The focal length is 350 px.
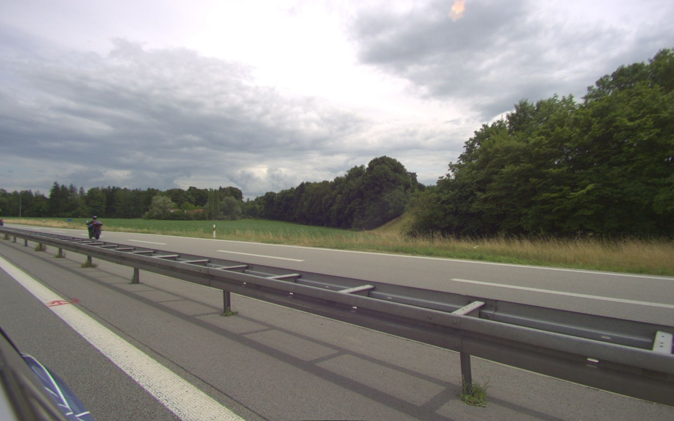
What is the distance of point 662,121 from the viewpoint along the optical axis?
2192 cm

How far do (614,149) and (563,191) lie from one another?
7108 millimetres

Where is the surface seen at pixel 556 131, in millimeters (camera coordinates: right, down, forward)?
(16311, -5470, 25385)

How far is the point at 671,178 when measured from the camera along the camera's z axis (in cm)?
2099

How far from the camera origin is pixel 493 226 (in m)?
31.0

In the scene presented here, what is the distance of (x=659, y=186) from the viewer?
71.8 feet

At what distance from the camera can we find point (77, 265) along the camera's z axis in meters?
11.7

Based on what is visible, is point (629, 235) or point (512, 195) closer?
point (629, 235)

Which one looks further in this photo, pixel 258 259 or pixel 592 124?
pixel 592 124

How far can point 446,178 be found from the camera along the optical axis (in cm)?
3292

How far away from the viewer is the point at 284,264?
1231 cm

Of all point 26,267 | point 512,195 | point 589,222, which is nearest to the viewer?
point 26,267

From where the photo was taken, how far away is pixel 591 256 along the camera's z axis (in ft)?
49.4

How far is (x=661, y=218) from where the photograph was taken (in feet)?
75.2

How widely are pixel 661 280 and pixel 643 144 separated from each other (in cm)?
1946

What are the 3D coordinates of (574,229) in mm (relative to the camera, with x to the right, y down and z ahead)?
(16400, 1336, 23663)

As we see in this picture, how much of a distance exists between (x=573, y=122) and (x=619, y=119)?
11.9ft

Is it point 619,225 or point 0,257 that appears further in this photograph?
point 619,225

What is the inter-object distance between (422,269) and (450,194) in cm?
2258

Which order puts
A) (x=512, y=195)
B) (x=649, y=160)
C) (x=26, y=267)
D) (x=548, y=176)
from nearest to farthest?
(x=26, y=267)
(x=649, y=160)
(x=548, y=176)
(x=512, y=195)

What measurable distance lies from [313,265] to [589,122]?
24.4 meters

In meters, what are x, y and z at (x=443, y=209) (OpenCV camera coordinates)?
(10.01, 0.00, 31.51)

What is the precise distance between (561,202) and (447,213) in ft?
30.5
